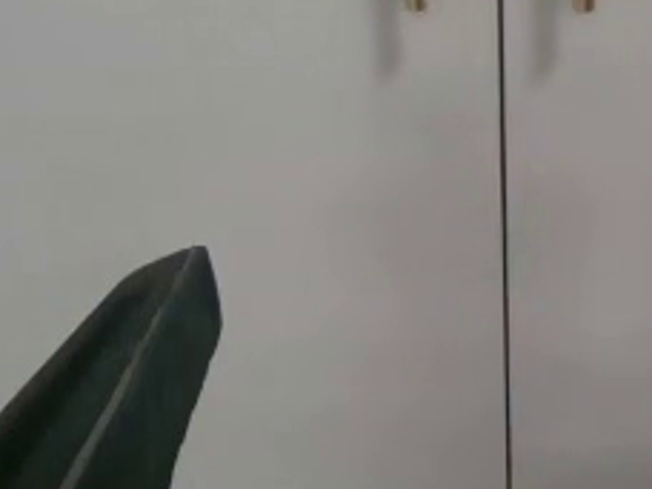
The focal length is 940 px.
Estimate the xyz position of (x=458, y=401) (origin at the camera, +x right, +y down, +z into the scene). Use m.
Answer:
(0.096, 0.113, 0.674)

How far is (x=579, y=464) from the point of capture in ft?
2.29

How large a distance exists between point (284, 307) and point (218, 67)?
17.3 cm

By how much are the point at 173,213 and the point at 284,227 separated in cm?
6.8

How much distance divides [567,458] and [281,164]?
321 mm

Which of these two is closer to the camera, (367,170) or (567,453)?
(367,170)

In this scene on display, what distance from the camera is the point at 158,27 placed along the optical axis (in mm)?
533

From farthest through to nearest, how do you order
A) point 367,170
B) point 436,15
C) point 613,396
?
point 613,396 > point 367,170 > point 436,15

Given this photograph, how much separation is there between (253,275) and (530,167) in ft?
0.64

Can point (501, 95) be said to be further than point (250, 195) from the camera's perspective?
No

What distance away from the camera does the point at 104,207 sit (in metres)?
0.61

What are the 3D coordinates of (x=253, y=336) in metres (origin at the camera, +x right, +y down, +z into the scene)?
(-0.047, 0.063, 0.662)

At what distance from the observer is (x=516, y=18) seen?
0.49 meters

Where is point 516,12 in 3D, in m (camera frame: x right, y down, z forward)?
(0.099, -0.120, 0.492)

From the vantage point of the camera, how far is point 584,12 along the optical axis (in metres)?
0.47

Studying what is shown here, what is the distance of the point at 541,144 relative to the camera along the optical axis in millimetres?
537

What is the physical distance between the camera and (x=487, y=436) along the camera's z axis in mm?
694

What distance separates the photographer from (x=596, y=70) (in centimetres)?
50.3

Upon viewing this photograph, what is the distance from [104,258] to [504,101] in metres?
0.28

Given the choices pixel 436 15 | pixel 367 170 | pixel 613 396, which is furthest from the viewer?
pixel 613 396

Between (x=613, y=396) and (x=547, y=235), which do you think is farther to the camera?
(x=613, y=396)

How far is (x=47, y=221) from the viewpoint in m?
0.63

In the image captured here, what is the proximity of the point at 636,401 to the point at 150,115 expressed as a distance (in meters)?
0.38
